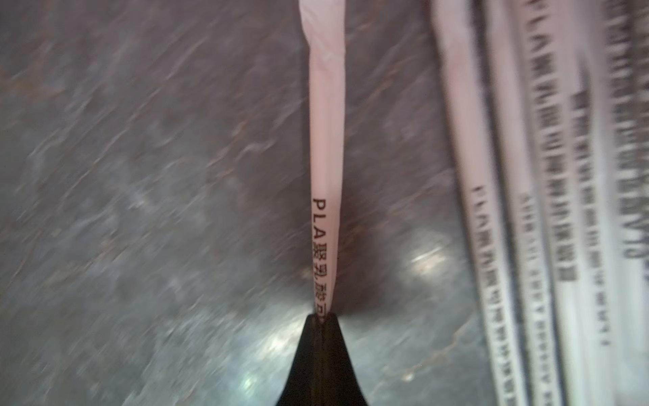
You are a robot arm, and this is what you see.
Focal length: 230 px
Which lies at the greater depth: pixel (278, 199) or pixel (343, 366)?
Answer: pixel (278, 199)
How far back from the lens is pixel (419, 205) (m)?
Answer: about 0.092 meters
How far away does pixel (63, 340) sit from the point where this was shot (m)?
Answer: about 0.122 meters
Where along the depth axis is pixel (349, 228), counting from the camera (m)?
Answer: about 0.096 meters
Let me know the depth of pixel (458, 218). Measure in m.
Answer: about 0.091 meters
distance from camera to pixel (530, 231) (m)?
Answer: about 0.088 meters
